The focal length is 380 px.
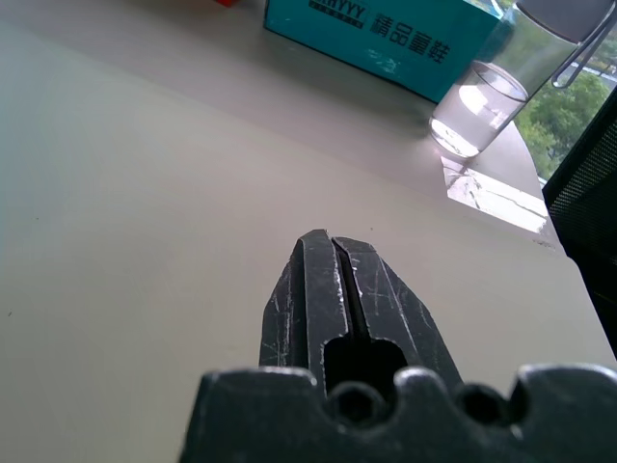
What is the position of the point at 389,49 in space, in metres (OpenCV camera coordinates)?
(0.076, -0.161, 0.339)

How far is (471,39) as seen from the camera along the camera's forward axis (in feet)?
1.062

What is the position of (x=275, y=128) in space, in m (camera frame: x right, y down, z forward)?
(-0.020, -0.067, 0.254)

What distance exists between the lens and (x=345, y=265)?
0.077m

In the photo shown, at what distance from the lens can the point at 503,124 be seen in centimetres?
31.8

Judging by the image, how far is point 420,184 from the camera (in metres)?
0.281

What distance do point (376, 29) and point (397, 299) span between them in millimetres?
321

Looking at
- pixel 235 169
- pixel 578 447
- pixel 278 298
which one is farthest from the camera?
pixel 235 169

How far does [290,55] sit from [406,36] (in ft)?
0.334

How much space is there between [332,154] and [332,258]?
0.192m

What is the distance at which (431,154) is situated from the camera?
1.032 ft

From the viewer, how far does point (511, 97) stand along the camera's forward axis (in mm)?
293

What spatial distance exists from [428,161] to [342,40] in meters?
0.134

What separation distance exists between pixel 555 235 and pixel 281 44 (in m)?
0.284

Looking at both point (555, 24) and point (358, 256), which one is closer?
point (358, 256)

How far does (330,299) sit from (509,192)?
1.038 ft

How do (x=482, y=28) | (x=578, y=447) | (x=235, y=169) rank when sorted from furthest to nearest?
(x=482, y=28)
(x=235, y=169)
(x=578, y=447)

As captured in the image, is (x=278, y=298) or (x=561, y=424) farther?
(x=278, y=298)

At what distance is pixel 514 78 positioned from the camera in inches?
11.10

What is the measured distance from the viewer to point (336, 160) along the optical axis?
258 millimetres

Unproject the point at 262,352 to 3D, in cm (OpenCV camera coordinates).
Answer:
(-0.7, 2.1, 6.5)

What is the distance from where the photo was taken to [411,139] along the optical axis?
0.316 meters

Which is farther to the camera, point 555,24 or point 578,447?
point 555,24
